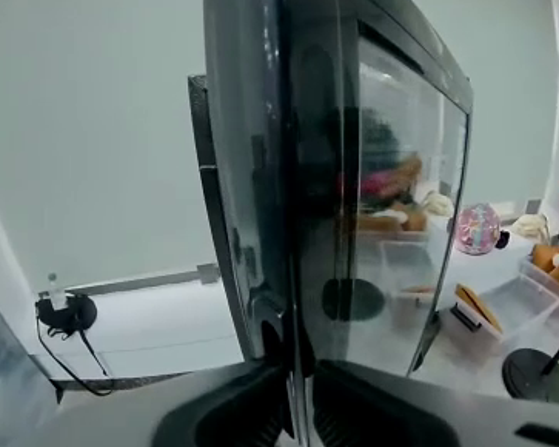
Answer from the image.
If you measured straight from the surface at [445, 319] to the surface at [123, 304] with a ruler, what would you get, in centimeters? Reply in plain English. The straight-line distance between the surface at [445, 319] and the surface at [123, 304] is 154.5 cm.
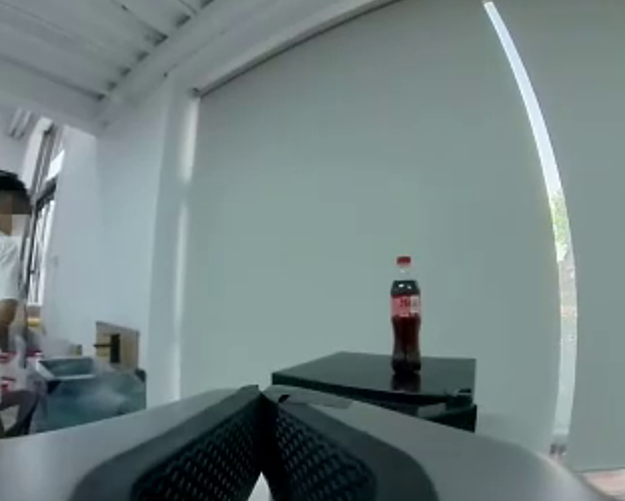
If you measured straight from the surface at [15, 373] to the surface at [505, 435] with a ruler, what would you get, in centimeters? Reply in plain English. The straight-line distance between the surface at [15, 373] and the surface at [505, 435] is 243.4 cm.
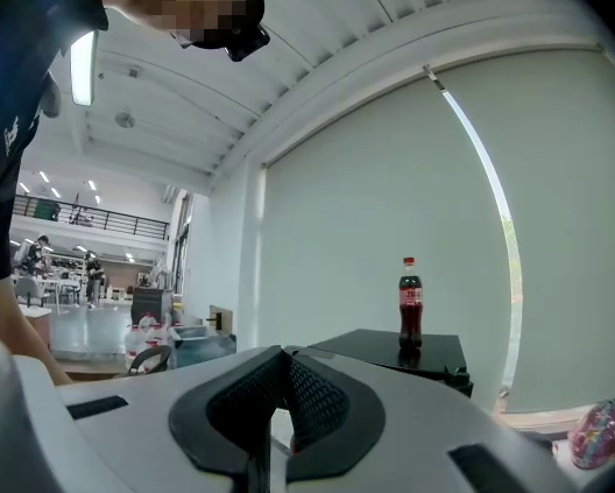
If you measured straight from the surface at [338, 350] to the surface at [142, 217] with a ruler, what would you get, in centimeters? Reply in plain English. The straight-line distance between the surface at [338, 350] and the surface at [142, 217] is 739.5 cm.
